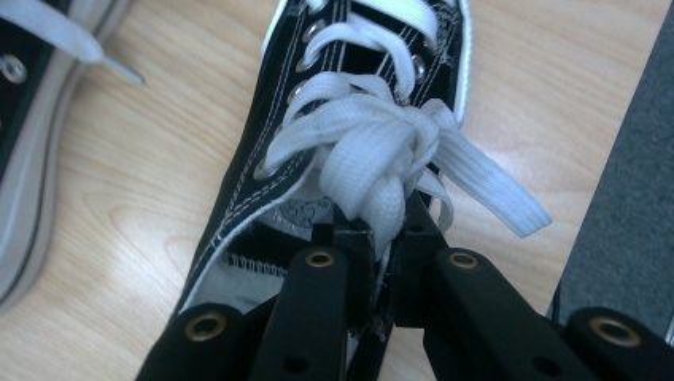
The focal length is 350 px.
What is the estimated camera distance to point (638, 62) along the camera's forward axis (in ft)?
0.62

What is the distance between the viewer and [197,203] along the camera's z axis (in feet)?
0.54

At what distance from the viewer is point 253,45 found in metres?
0.18

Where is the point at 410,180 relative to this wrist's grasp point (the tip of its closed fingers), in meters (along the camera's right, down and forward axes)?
(0.011, -0.009, -0.021)

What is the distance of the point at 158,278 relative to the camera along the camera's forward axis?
0.16m

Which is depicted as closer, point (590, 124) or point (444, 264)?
point (444, 264)

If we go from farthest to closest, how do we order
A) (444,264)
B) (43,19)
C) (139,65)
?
(139,65)
(43,19)
(444,264)

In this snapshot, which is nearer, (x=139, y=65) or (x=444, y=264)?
(x=444, y=264)

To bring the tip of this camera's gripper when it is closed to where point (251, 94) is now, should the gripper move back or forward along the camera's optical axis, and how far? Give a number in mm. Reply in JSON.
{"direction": "forward", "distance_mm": 62}

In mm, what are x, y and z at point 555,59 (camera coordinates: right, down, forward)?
(119, -71, 186)

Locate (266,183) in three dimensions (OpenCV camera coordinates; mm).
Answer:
(-19, -2, 92)

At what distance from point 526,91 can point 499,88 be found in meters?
0.01

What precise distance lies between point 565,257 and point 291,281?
158mm

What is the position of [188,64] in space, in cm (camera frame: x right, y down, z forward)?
(-7.5, -6.4, 17.5)

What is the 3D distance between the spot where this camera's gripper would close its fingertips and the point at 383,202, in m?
0.03

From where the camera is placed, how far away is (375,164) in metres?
0.08

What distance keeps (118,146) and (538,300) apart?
0.702 ft

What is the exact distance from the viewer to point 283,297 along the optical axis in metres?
0.06

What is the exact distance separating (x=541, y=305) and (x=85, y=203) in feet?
0.72

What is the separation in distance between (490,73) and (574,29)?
0.189ft

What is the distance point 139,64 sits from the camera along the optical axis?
174mm

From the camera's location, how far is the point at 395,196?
8.1 centimetres

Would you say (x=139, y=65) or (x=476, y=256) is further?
(x=139, y=65)

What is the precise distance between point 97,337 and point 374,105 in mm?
158

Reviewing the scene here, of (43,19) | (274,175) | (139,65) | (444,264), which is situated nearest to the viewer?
(444,264)

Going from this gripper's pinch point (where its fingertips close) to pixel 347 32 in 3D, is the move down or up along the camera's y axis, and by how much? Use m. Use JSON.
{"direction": "up", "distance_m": 0.055}

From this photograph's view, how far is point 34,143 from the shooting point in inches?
5.52
